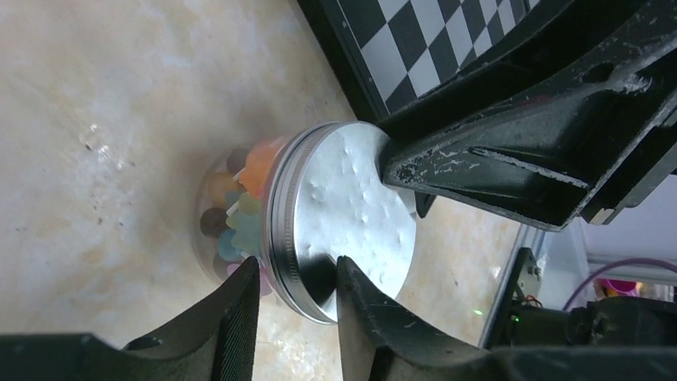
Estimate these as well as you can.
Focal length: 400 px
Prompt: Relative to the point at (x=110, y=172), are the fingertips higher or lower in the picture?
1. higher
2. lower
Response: 2

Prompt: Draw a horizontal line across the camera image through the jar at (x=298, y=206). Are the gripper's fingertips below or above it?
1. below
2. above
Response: 1

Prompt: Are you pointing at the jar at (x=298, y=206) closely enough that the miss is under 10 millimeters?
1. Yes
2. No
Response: 2

